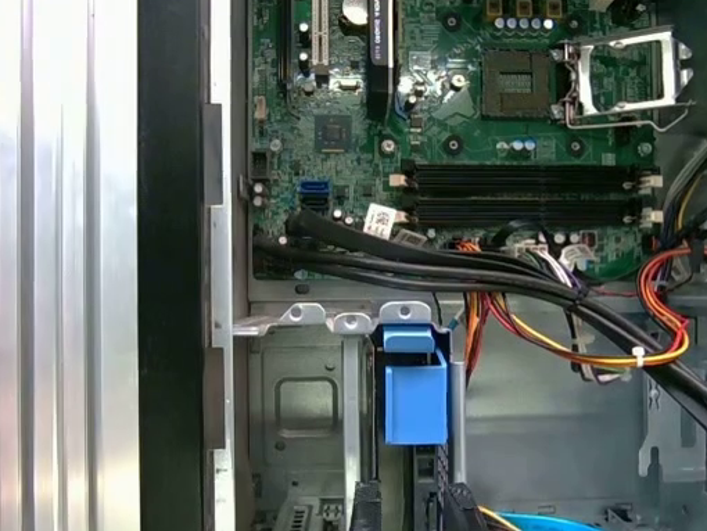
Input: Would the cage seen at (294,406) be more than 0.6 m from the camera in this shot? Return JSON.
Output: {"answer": false}
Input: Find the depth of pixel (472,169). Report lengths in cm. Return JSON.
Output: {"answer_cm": 32.3}
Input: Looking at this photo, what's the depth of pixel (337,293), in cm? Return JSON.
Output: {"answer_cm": 33.0}
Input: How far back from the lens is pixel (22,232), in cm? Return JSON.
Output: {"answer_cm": 34.3}
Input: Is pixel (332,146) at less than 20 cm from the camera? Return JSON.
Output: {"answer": false}
